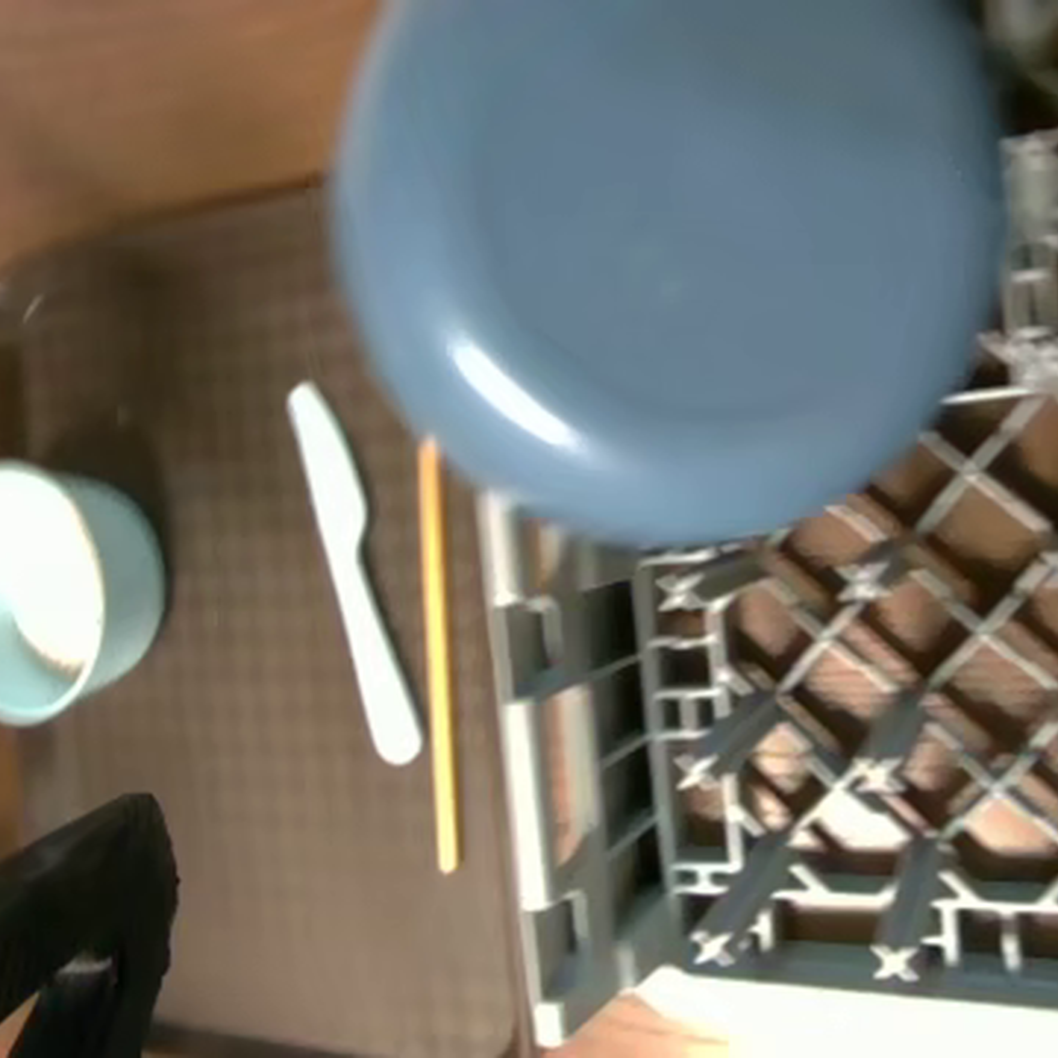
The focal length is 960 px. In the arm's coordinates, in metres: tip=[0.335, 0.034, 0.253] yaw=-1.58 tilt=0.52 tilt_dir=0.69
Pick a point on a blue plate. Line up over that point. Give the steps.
Blue plate: at (665, 189)
Going straight down, the gripper lands at: (933, 600)
Error right in the image ≈ -0.053 m
Error up in the image ≈ 0.113 m
Image right, in the arm's axes = (cos(yaw), sin(yaw)) = (cos(-1.58), sin(-1.58)) = (-0.009, -1.000)
Image up, in the arm's axes = (-sin(yaw), cos(yaw)) = (1.000, -0.009)
Move = error right × image right + error up × image up = -0.053 × (-0.009, -1.000) + 0.113 × (1.000, -0.009) = (0.113, 0.052) m
New position = tip + move = (0.335, 0.034) + (0.113, 0.052) = (0.448, 0.086) m
Distance to move = √(0.113² + 0.052²) = 0.124 m
Lined up to begin with (within 0.02 m)? 0.124 ≥ 0.02, so no
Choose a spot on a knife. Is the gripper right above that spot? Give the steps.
Knife: at (339, 498)
Going straight down, the gripper lands at: (933, 600)
Error right in the image ≈ -0.252 m
Error up in the image ≈ 0.034 m
Image right, in the arm's axes = (cos(yaw), sin(yaw)) = (cos(-1.58), sin(-1.58)) = (-0.009, -1.000)
Image up, in the arm's axes = (-sin(yaw), cos(yaw)) = (1.000, -0.009)
Move = error right × image right + error up × image up = -0.252 × (-0.009, -1.000) + 0.034 × (1.000, -0.009) = (0.036, 0.252) m
New position = tip + move = (0.335, 0.034) + (0.036, 0.252) = (0.371, 0.286) m
Distance to move = √(0.036² + 0.252²) = 0.255 m
Lined up (within 0.02 m)? 0.255 ≥ 0.02, so no
